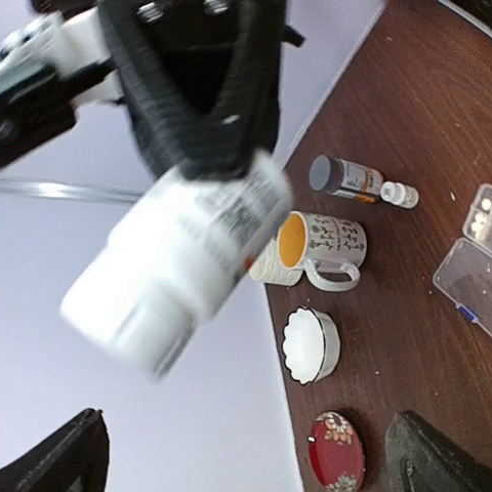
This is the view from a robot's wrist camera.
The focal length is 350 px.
[request] left or right: the round white cap located at (129, 317) position relative to gripper in the image?
[A] left [B] right
[reply] [A]
[request] With the white bottle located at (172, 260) as the destination, does the small vial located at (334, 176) travel closer to the camera or farther from the camera?
[A] farther [B] closer
[reply] [B]
[request] If the goal is to move the gripper toward the white bottle, is the correct sideways direction left or right?
[A] right [B] left
[reply] [B]
[request] From the camera's view, to reach the small vial, which way must the round white cap located at (129, 317) travel horizontally?
[A] right [B] left
[reply] [A]
